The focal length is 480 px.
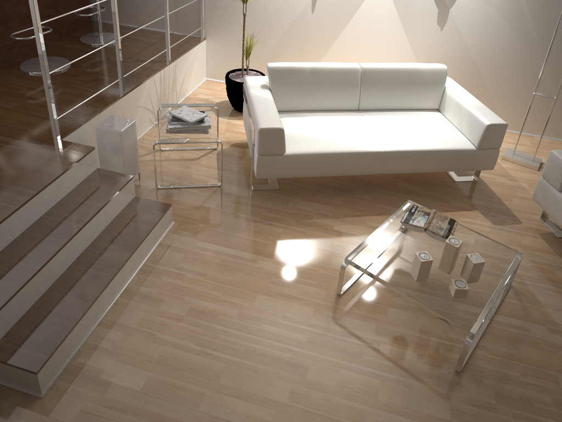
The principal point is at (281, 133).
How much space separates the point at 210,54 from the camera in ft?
16.5

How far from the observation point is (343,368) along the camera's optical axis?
7.35 ft

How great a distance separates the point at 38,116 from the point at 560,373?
3355 millimetres

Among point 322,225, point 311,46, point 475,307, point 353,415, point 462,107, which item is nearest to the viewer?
point 353,415

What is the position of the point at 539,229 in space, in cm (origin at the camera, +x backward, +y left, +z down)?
(-326, -176, 65)

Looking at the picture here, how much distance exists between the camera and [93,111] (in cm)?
336

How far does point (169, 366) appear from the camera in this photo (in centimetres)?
219

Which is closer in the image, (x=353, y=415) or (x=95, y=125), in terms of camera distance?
(x=353, y=415)

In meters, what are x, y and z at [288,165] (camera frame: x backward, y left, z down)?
(-3.20, -0.05, 0.21)

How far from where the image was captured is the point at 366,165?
3315mm

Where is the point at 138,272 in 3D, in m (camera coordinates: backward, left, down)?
(-2.67, 0.79, 0.77)

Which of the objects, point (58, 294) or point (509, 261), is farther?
point (509, 261)

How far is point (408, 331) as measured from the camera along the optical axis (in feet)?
8.04

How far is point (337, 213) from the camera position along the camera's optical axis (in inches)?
129

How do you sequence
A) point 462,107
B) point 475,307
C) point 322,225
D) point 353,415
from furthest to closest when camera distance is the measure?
point 462,107, point 322,225, point 475,307, point 353,415

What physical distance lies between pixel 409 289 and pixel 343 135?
1.30m

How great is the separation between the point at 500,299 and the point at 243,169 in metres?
1.91

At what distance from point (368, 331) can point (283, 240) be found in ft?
2.55

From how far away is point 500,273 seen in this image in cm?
251

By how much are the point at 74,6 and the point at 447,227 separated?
410 centimetres

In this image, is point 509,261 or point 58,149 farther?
point 58,149

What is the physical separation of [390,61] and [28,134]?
10.2ft

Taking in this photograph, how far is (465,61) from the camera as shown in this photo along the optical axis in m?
4.37
